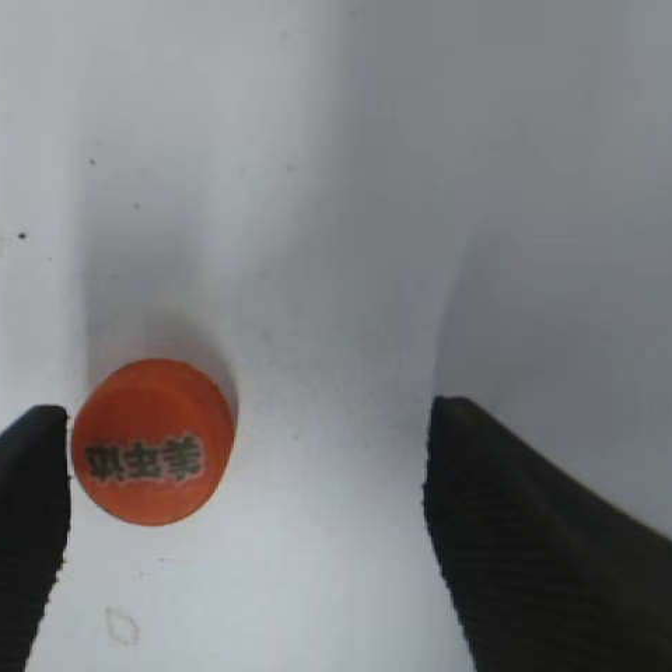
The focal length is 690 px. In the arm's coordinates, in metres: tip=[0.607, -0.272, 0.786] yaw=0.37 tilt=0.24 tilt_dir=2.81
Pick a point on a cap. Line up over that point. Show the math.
Cap: at (153, 440)
Where the gripper would land: (259, 429)
Error right in the picture ~ -0.017 m
Error up in the picture ~ 0.002 m
Picture right, in the arm's axes = (cos(yaw), sin(yaw)) = (cos(0.37), sin(0.37)) = (0.932, 0.362)
Picture up, in the arm's axes = (-sin(yaw), cos(yaw)) = (-0.362, 0.932)
Move = error right * picture right + error up * picture up = -0.017 * (0.932, 0.362) + 0.002 * (-0.362, 0.932) = (-0.017, -0.004) m
New position = tip + move = (0.607, -0.272) + (-0.017, -0.004) = (0.590, -0.276) m
Length of the move = sqrt((-0.017)**2 + (-0.004)**2) = 0.017 m
Lined up before moving (within 0.02 m)? 0.017 < 0.02, so yes
